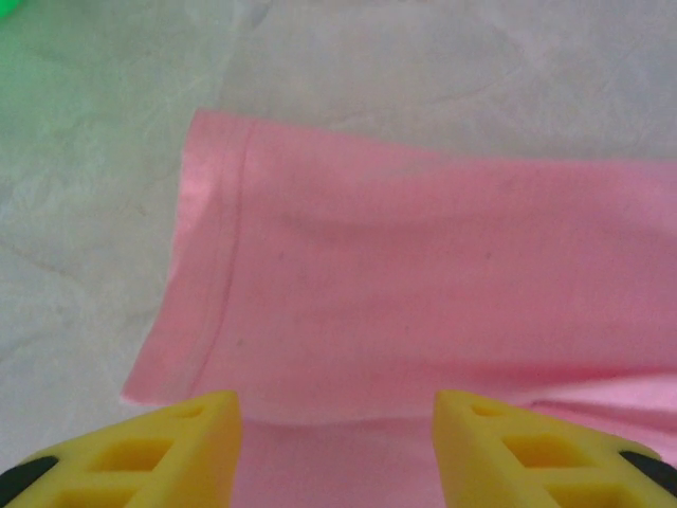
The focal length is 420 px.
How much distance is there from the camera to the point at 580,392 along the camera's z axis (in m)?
0.146

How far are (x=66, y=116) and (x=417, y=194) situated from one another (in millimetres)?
142

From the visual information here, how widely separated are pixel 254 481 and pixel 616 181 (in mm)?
172

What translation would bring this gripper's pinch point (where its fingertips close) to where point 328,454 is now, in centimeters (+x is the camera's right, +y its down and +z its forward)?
(-0.2, 3.8, 6.0)

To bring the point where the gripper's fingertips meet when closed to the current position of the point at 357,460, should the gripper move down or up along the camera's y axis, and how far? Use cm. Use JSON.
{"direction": "down", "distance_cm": 4.0}

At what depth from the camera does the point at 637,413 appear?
14.4 cm

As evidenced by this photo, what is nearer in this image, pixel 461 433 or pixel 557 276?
pixel 461 433

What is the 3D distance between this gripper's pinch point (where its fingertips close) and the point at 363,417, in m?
0.065

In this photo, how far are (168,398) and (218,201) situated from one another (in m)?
0.078

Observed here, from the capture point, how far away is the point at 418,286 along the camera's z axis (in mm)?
152

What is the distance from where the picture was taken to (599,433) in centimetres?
6.9

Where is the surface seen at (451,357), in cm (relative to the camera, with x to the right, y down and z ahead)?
(4.3, 3.7, 15.0)

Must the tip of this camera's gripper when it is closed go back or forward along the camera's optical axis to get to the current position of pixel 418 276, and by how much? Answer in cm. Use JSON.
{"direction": "forward", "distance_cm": 5.9}

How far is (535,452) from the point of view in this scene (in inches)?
2.84

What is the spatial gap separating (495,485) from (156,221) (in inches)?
5.67

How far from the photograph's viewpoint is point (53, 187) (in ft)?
0.539

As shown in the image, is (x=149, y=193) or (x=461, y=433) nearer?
(x=461, y=433)

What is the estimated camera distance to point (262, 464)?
0.154 metres

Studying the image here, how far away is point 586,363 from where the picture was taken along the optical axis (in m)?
0.146

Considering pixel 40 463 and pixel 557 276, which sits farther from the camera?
pixel 557 276

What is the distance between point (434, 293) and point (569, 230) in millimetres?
53

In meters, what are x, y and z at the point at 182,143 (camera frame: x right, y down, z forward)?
(-0.058, -0.044, 0.161)

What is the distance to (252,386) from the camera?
0.510 feet

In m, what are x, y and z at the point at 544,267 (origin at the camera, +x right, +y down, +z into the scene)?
(0.076, 0.004, 0.148)

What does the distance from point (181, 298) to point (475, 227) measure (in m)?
0.113
